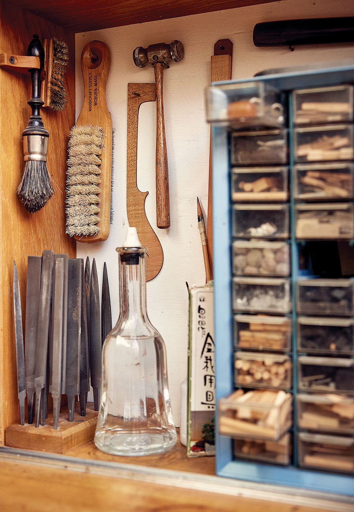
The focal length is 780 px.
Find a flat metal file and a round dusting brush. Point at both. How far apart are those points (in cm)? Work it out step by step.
Flat metal file: at (43, 330), depth ≈ 90.0 cm
Round dusting brush: at (35, 144), depth ≈ 91.5 cm
Difference in the image plane ≈ 21.5 cm
Depth difference = 91.5 - 90.0 = 1.5 cm
Distance = √(difference in the image plane² + depth difference²) = √(21.5² + 1.5²) = 21.6 cm
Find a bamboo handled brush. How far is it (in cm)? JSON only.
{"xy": [90, 153], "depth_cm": 98.9}
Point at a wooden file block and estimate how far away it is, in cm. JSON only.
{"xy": [53, 436], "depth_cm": 87.6}
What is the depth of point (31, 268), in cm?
91.4
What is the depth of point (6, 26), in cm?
91.7
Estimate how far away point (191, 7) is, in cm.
94.6
